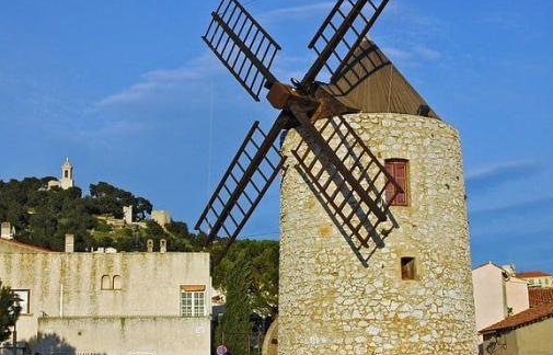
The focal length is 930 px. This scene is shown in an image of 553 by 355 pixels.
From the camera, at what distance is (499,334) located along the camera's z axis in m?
37.3

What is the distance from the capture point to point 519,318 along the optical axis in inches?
1426

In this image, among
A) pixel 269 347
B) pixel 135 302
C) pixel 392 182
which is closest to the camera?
pixel 392 182

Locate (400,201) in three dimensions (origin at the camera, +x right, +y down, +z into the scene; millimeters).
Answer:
(2475, 471, 18722)

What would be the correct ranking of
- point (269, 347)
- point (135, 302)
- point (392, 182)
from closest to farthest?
point (392, 182)
point (269, 347)
point (135, 302)

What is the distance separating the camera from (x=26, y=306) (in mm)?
37249

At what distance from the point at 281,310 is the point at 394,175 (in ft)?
12.3

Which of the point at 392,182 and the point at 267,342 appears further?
the point at 267,342

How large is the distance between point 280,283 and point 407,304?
9.72ft

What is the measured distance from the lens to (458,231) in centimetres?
1925

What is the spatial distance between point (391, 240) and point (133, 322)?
20073mm

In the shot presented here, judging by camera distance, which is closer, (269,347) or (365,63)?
(365,63)

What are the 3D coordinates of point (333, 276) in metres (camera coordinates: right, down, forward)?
(1.13, 1.97, 18.59)

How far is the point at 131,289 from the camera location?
37.5 meters

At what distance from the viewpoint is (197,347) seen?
119 ft

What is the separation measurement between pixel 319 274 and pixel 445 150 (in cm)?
366

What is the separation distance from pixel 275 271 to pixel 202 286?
10093 mm

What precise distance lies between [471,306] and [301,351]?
3615 millimetres

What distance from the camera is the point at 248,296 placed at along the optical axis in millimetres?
40878

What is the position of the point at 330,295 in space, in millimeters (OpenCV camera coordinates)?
(1063, 2333, 18531)

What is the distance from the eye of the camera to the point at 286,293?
19578 mm

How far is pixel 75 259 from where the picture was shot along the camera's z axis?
37682mm

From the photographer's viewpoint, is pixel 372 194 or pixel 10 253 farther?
pixel 10 253
